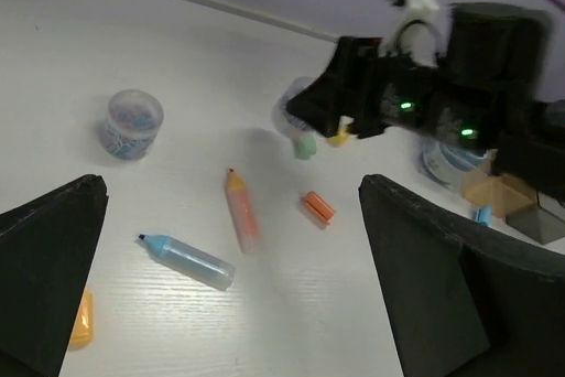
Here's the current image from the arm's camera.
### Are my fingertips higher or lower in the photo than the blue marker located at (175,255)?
In the photo, the fingertips appear higher than the blue marker located at (175,255).

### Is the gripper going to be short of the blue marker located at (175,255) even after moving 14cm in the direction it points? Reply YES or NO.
NO

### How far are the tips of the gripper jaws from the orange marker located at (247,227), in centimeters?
About 32.6cm straight-line.

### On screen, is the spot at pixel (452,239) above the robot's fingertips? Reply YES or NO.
NO.

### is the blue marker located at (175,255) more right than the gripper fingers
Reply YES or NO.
NO

